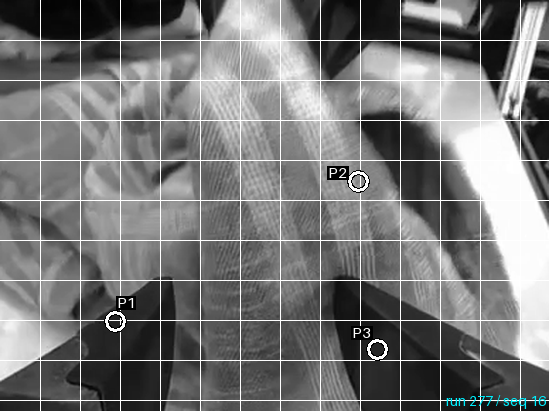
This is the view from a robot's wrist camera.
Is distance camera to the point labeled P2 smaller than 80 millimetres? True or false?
false

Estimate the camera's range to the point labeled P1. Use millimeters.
About 76 millimetres from the camera.

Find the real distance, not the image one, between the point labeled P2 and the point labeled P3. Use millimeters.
My estimate is 45 millimetres.

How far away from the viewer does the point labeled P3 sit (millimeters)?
86 millimetres.

